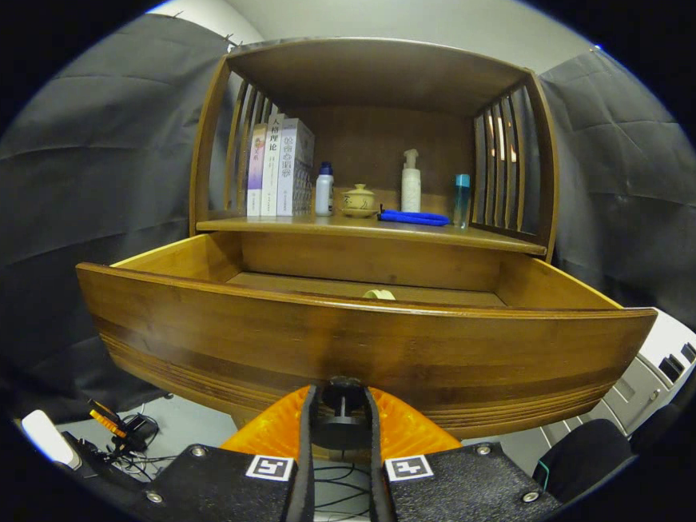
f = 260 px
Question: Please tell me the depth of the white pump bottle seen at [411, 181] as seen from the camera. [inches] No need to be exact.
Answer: Approximately 22 in.

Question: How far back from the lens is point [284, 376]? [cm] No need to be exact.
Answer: The depth is 15 cm.

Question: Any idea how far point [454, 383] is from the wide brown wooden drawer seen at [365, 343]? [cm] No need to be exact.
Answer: I'd say 7 cm.

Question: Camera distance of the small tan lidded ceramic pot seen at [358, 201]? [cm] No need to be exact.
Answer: The camera is 54 cm from the small tan lidded ceramic pot seen at [358, 201].

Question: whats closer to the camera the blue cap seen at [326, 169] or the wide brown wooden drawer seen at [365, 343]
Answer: The wide brown wooden drawer, I think.

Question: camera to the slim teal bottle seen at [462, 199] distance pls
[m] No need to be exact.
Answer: 0.54 m, roughly.

